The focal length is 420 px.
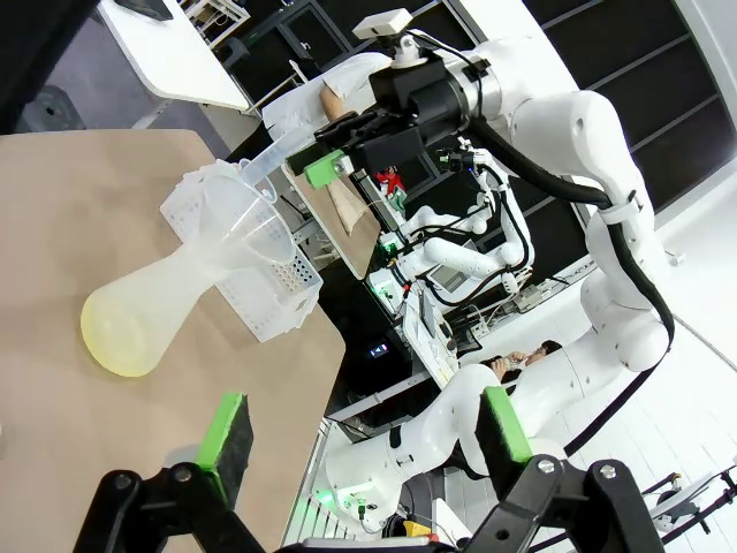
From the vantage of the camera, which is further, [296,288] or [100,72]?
[100,72]

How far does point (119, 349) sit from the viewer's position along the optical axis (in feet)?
1.27

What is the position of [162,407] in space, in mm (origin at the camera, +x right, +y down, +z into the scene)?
(-220, 134, 401)

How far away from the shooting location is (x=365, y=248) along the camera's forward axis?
2087mm

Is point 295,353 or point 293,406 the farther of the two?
point 295,353

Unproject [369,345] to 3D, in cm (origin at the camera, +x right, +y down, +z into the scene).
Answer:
(1.4, 42.2, 284.8)

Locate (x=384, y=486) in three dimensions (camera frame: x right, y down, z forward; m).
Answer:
(0.035, 0.413, 0.780)

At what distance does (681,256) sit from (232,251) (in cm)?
420.3

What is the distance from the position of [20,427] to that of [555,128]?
1.850 ft

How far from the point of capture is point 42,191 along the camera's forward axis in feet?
1.23

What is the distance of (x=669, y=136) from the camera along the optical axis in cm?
358.9

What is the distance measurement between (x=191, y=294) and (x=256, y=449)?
0.828 feet

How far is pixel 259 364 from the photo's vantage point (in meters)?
0.61

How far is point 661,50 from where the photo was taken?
3.25 meters

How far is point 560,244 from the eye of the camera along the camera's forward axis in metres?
4.47

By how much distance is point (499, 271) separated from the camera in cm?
173.7

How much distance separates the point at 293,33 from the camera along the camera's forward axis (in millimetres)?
4323

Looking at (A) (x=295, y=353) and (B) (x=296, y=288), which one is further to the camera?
(B) (x=296, y=288)

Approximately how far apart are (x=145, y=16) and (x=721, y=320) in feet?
12.44

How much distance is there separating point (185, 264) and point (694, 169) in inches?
210.17

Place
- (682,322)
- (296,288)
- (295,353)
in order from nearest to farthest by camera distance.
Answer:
(295,353)
(296,288)
(682,322)

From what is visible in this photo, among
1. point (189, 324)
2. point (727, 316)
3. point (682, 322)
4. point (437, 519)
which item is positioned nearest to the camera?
point (189, 324)

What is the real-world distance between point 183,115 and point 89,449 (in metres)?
3.21
